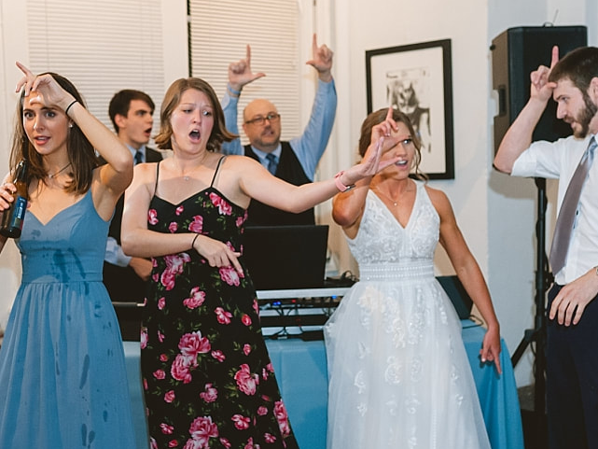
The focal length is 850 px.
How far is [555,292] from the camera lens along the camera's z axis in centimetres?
297

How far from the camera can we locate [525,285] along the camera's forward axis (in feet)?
16.1

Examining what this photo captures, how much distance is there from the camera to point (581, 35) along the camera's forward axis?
4.02 m

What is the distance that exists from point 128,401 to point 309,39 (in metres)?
3.38

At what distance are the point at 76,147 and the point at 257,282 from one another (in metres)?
0.99

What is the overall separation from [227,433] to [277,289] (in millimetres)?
747

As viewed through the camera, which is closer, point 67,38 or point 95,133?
point 95,133

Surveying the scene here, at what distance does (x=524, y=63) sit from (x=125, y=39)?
83.3 inches

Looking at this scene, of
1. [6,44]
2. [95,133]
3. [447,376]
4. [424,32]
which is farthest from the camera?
[424,32]

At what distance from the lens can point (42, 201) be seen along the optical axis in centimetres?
263

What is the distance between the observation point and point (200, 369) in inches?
109

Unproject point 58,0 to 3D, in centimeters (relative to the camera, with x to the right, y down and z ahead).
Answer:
(-125, -116, 441)

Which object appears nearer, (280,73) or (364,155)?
(364,155)

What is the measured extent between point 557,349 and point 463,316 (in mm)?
783

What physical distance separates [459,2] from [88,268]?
9.85 feet

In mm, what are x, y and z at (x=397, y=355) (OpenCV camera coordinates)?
(355, 472, 3063)

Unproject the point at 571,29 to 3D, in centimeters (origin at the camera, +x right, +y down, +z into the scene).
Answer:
(124, -89, 401)

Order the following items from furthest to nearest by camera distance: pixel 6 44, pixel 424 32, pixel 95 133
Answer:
pixel 424 32
pixel 6 44
pixel 95 133

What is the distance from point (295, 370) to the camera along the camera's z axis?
129 inches

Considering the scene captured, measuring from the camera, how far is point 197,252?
9.15 ft

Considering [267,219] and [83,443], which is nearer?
[83,443]

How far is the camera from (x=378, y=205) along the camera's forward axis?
3.22 meters

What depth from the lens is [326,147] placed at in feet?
17.9
